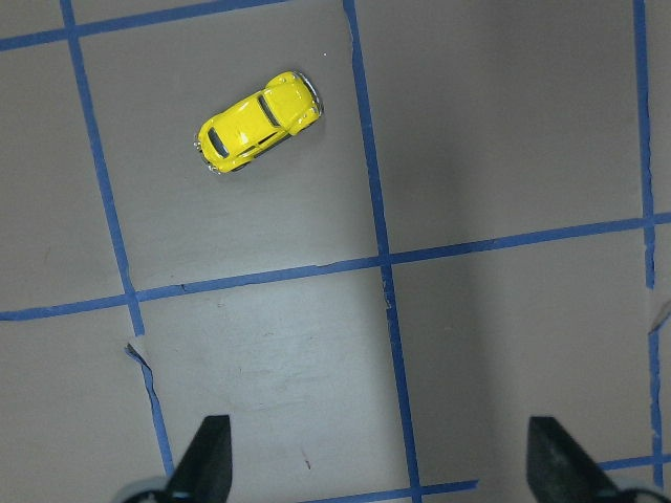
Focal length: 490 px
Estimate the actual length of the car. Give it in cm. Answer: 11.1 cm.
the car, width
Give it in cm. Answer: 4.4 cm.
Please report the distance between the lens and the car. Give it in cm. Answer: 39.6 cm.
